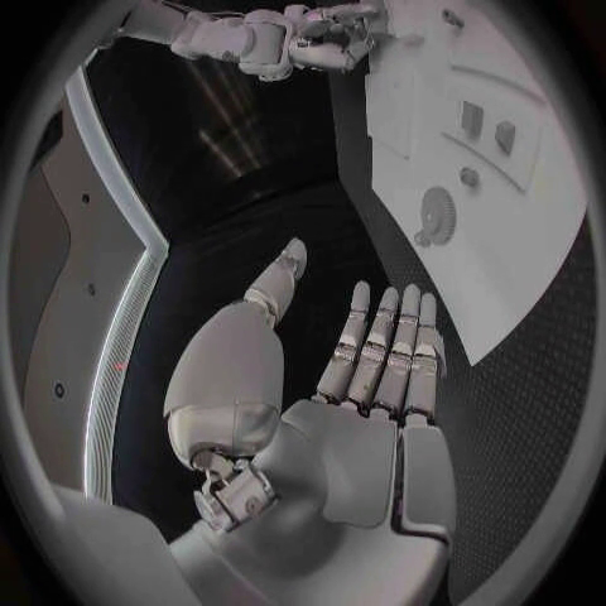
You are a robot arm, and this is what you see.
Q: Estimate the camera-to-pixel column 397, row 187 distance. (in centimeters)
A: Roughly 23.3 centimetres from the viewpoint.
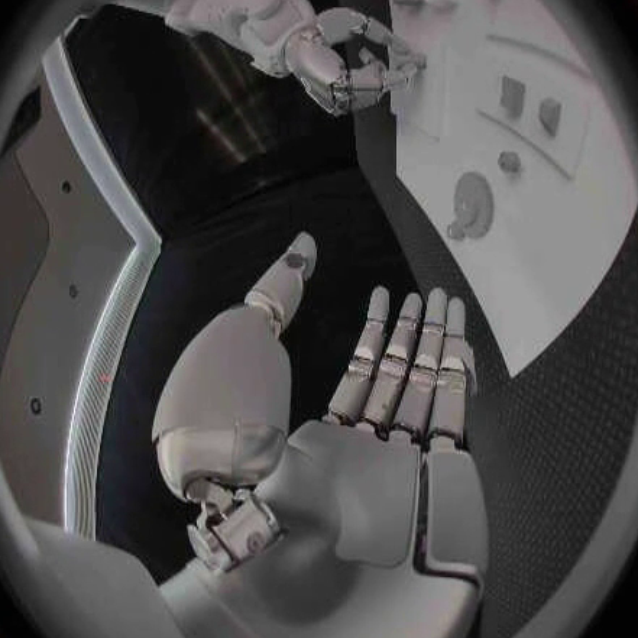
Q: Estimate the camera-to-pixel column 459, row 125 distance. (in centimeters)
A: Roughly 13.4 centimetres from the viewpoint.
